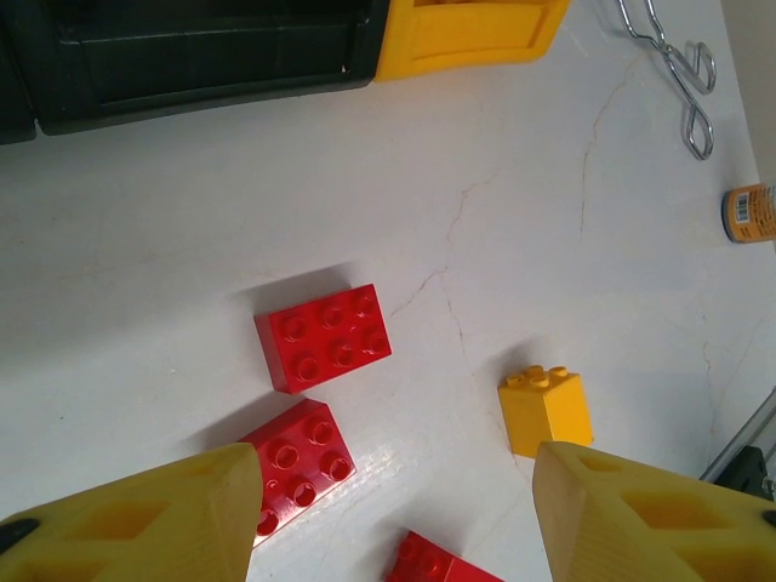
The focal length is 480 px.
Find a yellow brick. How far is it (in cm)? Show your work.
Position in the image: (546, 410)
Opposite edges: (503, 418), (586, 400)
Size in pixels = sqrt((586 - 503)^2 + (418 - 400)^2) = 85 px
Actual size ≈ 4.5 cm
Depth = focal length * actual size / size in pixels = 480 * 4.5 / 85 = 25.4 cm
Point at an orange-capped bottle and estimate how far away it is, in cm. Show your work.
Position in the image: (749, 212)
Opposite edges: (748, 186), (748, 243)
Size in pixels = 243 - 186 = 57 px
Actual size ≈ 5.1 cm
Depth = focal length * actual size / size in pixels = 480 * 5.1 / 57 = 42.9 cm
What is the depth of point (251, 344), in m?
0.19
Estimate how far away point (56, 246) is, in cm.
15.8
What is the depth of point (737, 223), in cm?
42.6
